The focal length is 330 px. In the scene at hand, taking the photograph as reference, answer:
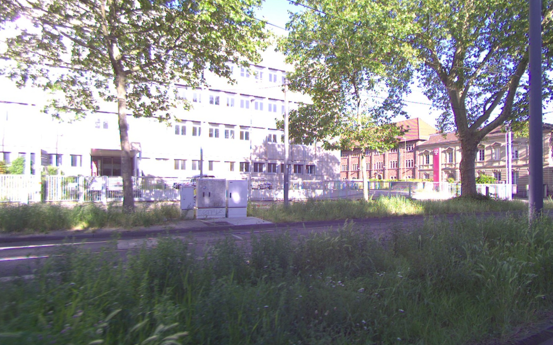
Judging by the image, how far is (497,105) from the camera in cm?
2325

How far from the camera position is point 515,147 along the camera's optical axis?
2067 inches

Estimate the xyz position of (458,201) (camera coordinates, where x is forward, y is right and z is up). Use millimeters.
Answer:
(18833, 10803, -1685)

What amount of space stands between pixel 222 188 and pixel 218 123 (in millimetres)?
36244

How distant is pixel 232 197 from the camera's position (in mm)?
13418

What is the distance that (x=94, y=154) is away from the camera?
135 ft

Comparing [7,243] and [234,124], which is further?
[234,124]

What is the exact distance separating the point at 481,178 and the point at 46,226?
51.0 metres

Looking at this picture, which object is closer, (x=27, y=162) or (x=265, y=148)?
(x=27, y=162)

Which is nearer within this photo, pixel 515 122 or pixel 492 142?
pixel 515 122

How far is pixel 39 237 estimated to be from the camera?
8756mm

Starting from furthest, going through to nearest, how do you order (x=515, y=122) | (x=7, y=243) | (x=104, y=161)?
(x=104, y=161) → (x=515, y=122) → (x=7, y=243)

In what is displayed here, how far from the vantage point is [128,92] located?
14929mm

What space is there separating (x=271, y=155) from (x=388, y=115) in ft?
106

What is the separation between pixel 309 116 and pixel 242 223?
924 cm

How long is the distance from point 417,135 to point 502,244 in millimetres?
71010

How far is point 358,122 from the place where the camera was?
18738mm

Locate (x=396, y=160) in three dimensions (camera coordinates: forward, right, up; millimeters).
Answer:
(75407, 28208, 2752)

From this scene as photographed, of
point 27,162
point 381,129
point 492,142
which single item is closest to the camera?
point 381,129

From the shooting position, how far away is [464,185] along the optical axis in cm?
2143

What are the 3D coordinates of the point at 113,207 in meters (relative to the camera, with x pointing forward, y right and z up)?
(11.07, -5.41, -1.13)

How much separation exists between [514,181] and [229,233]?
60.1 meters

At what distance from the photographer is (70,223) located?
1020cm
